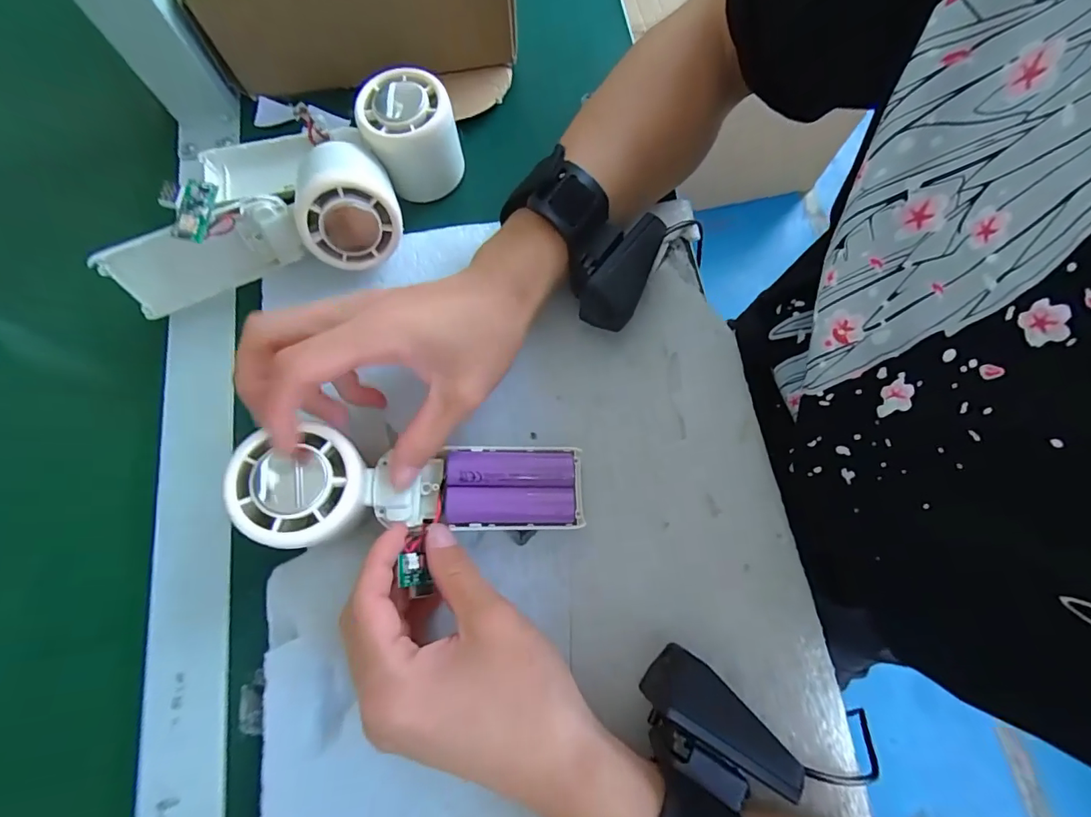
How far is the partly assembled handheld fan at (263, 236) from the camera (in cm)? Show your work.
Opposite edges: (88, 264), (394, 189)
Real span: about 18.5 cm
Span in the image = sqrt((394 - 88)^2 + (264 - 189)^2) = 315 px
Focal length: about 480 px
Distance from the camera = focal length * real span / span in the image = 480 * 18.5 / 315 = 28.2 cm
